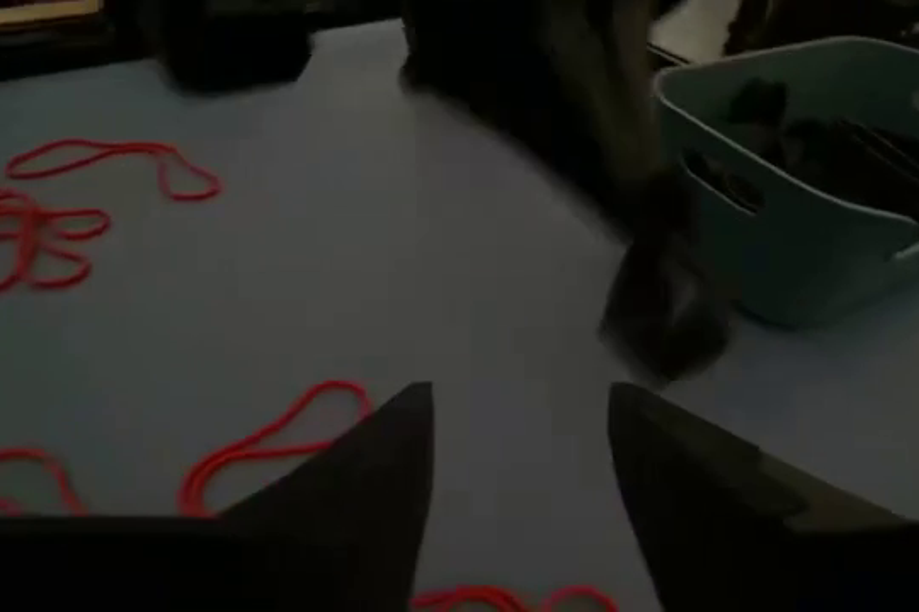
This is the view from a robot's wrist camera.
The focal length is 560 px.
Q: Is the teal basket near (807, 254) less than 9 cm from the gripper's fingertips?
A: nope
